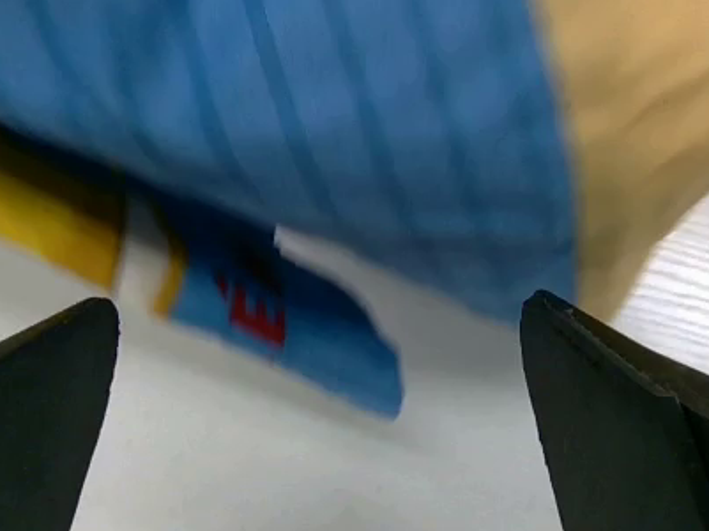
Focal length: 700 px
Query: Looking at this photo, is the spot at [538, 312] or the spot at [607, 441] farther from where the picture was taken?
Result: The spot at [538, 312]
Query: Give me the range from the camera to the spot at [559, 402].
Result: 12.6 cm
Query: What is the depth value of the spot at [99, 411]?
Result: 14.0 cm
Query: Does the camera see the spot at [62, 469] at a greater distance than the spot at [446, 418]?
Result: No
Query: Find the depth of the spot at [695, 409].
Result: 8.4 cm
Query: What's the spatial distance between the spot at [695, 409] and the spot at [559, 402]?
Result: 4.3 cm
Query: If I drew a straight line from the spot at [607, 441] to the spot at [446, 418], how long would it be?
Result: 22.9 cm
